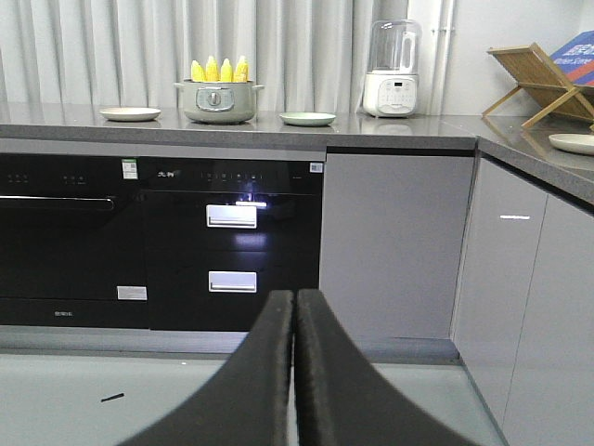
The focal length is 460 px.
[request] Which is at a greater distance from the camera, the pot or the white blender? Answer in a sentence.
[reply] The farther one is the white blender.
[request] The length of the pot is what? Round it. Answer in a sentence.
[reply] It measures roughly 23 cm.
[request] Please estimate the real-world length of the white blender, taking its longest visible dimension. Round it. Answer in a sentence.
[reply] It measures roughly 36 cm.
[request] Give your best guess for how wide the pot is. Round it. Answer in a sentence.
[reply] I'd put it at 13 cm.
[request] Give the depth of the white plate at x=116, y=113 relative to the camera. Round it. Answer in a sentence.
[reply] I'd say 149 cm.
